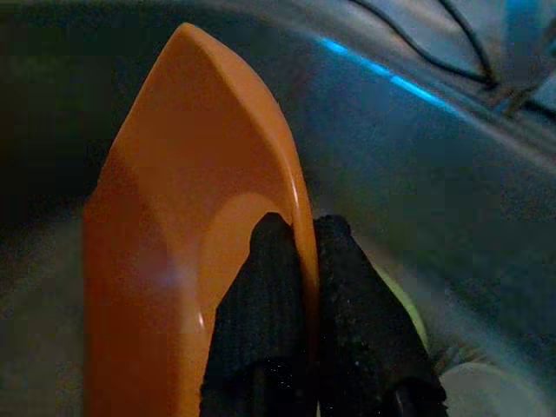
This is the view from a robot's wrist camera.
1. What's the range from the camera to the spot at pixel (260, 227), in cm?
8.4 cm
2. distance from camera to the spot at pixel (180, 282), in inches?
7.6 in
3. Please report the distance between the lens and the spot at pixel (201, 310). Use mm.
182 mm
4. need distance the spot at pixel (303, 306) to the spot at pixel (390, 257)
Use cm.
31.5 cm
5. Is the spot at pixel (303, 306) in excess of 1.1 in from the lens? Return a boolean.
true
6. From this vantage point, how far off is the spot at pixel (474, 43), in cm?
31.4 cm
